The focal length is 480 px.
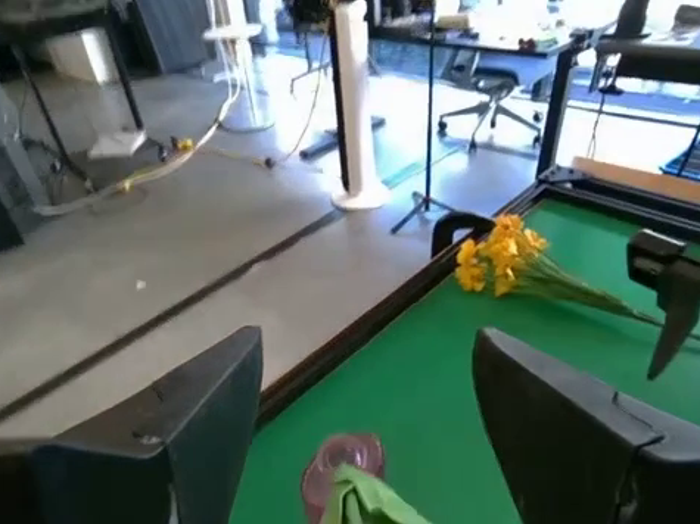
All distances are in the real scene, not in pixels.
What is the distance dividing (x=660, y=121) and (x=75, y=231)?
355.4 centimetres

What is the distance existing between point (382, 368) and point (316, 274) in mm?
1648

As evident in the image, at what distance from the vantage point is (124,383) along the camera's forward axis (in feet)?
5.478

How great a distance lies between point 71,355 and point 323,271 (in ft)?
3.548

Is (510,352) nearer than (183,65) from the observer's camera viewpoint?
Yes

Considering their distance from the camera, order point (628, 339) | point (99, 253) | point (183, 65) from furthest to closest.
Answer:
point (183, 65), point (99, 253), point (628, 339)

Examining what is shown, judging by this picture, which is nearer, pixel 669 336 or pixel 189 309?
pixel 669 336

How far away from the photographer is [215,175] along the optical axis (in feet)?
10.034

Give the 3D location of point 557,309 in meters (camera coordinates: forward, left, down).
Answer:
(0.553, -0.236, 0.055)

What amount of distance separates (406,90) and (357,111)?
1853 mm

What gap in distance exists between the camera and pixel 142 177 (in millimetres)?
3056

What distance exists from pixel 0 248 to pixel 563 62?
2898 mm

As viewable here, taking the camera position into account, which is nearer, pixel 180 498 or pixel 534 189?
pixel 180 498

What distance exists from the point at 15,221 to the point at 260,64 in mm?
3079

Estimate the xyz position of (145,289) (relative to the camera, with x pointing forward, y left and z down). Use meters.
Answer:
(2.135, 0.938, 0.124)

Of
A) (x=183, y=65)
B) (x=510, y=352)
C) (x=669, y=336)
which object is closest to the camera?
(x=510, y=352)

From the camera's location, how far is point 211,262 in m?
2.270

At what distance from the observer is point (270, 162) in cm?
312.9

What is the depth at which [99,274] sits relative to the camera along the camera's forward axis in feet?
7.364

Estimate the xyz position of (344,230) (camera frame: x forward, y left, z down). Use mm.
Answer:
(2432, 33, -161)

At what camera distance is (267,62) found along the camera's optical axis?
15.915 feet

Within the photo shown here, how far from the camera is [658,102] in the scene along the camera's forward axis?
3210mm

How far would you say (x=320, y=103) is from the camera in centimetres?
387.7
